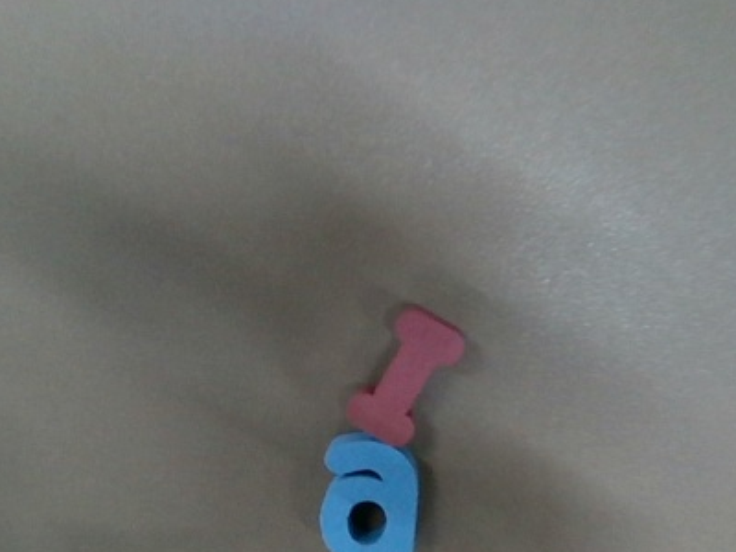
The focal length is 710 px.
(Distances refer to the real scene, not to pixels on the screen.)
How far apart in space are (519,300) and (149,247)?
0.300 ft

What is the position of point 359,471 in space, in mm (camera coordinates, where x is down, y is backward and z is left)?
(49, -173, 2)

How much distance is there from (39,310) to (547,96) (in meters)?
0.135

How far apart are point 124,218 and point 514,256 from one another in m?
0.095

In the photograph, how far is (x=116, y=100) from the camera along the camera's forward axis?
0.580 feet

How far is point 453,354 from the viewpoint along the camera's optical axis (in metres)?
0.167

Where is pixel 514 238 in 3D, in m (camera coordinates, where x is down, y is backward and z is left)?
(-0.009, -0.171, -0.035)

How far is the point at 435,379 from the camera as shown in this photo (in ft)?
0.575

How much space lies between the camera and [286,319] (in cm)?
17.7

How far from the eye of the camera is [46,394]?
0.605ft

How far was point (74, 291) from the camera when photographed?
18.1 centimetres

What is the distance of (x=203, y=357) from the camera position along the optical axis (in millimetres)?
180

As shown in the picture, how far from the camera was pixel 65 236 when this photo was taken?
0.180 m

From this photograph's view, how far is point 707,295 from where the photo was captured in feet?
0.552

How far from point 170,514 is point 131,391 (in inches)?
1.34

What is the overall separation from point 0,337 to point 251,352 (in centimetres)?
6.4

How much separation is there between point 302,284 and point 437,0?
7.3 cm

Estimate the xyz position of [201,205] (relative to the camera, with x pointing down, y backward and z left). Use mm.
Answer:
(-17, -177, 40)
